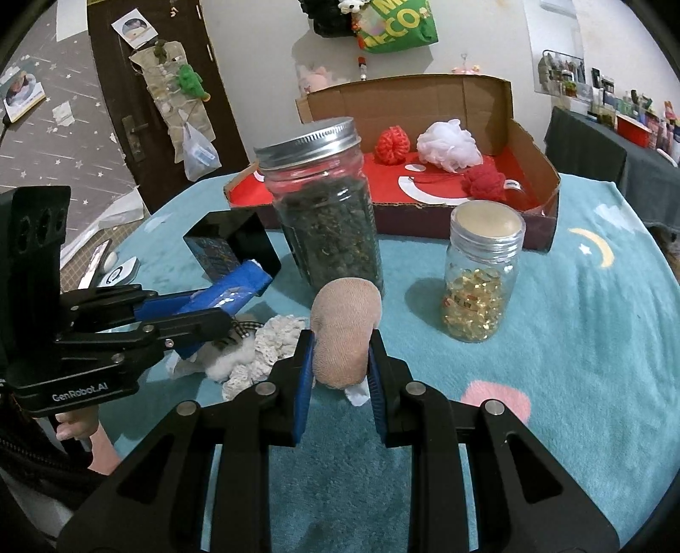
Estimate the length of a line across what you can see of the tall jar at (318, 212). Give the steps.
Actual size ≈ 5.2 cm
Opposite edges: (280, 219), (371, 203)
Size in the image = sqrt((371 - 280)^2 + (219 - 203)^2) = 92 px
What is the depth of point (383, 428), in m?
0.068
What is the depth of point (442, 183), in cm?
30.5
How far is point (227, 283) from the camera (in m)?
0.150
